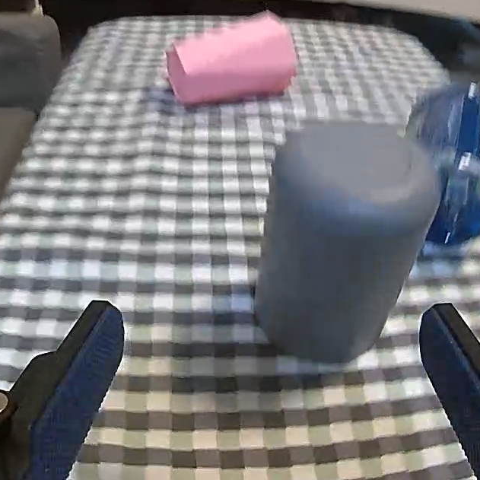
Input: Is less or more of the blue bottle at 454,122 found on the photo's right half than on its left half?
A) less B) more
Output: B) more
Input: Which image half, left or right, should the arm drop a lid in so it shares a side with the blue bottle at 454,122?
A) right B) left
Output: A) right
